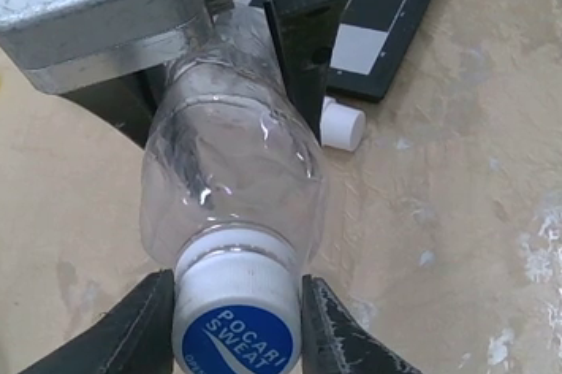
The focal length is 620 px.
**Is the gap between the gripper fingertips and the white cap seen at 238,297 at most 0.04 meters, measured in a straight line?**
yep

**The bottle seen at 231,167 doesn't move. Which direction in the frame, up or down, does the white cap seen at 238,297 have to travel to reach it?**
up

